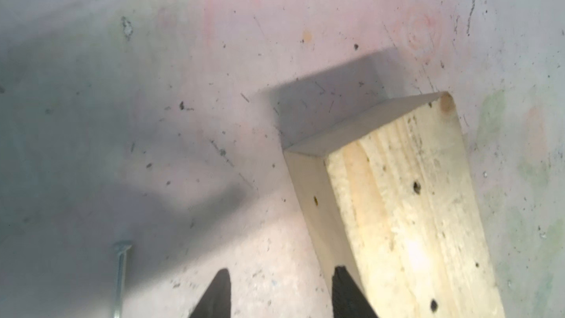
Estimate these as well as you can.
what in-plane offset gets the end effector aligned with the loose nail at (119, 279) in the wrist cam view
(A) left: 0.064m, down: 0.010m
(B) right: 0.064m, down: 0.010m
Answer:
A
